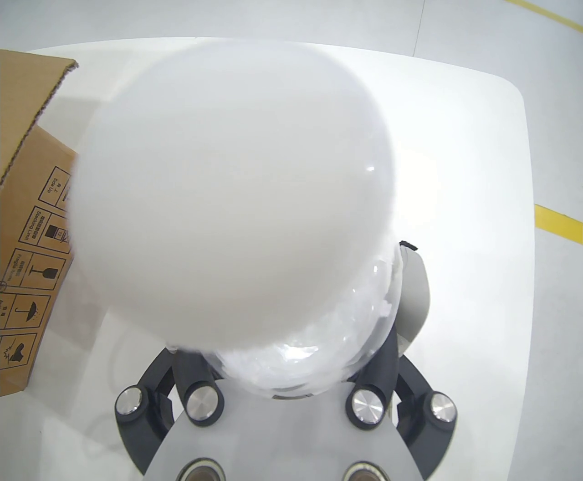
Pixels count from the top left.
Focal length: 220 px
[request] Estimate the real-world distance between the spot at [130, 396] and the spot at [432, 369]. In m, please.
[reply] 0.203 m
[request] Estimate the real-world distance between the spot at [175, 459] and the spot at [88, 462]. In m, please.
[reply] 0.231 m
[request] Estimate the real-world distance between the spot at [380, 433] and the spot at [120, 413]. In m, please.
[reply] 0.080 m
